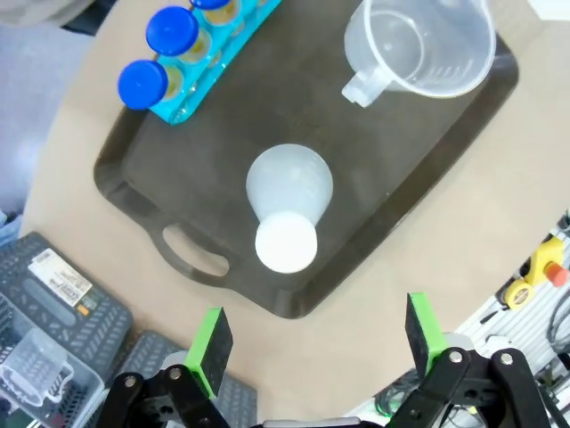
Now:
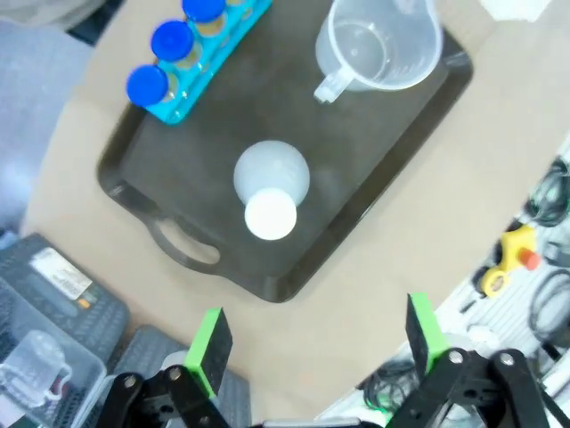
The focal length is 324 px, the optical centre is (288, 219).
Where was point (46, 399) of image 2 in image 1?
[47, 400]
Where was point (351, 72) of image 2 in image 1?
[389, 73]
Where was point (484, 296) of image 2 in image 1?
[507, 308]
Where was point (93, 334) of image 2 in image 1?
[91, 345]
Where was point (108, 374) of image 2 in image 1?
[106, 387]
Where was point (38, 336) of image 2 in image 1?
[40, 333]
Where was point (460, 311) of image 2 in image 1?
[480, 321]
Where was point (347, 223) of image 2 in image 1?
[372, 238]
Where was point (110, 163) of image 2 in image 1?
[110, 164]
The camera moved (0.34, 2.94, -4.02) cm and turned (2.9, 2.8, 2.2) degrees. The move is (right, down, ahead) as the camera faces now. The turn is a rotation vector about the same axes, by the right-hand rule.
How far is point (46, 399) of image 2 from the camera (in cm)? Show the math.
Match in image 1: (47, 400)
Lens distortion: too large to triangulate
Depth by eye ≈ 40.9 cm
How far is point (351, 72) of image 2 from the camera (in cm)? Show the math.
Match in image 1: (389, 73)
Lens distortion: too large to triangulate
Depth by eye ≈ 22.7 cm
